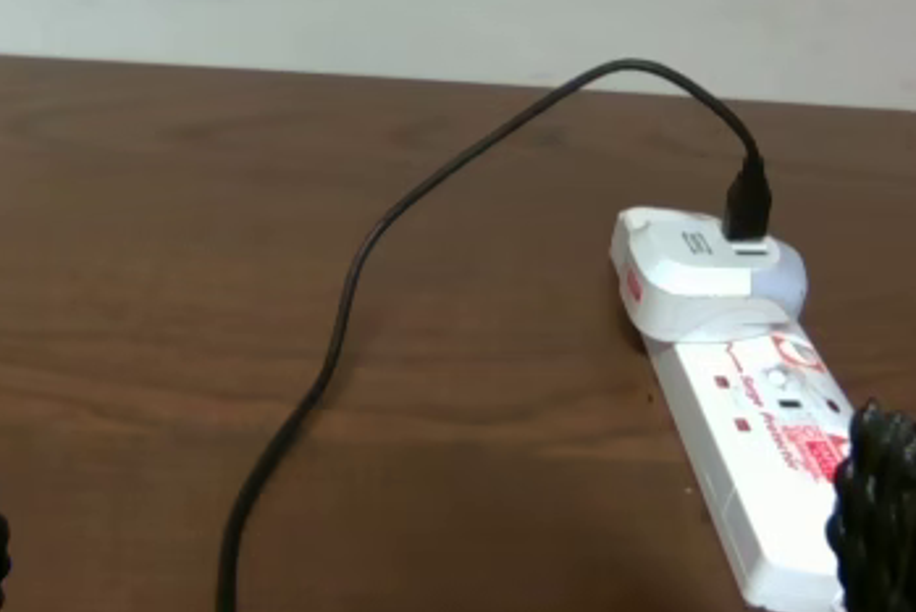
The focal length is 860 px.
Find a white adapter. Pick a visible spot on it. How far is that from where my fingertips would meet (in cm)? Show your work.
Where the fingertips would meet: pixel (397, 519), depth ≈ 9.5 cm
White adapter: pixel (712, 290), depth ≈ 32.9 cm
Forward = object depth - fingertip depth = 32.9 - 9.5 = 23.4 cm
Right of the fingertips ≈ 12.2 cm
Down from the fingertips ≈ -0.2 cm
Distance = sqrt(forward^2 + right^2 + down^2) = sqrt(23.4^2 + 12.2^2 + (-0.2)^2) = 26.4 cm
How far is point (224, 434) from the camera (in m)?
0.316
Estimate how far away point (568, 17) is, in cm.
59.7
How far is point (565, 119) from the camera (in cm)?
56.8
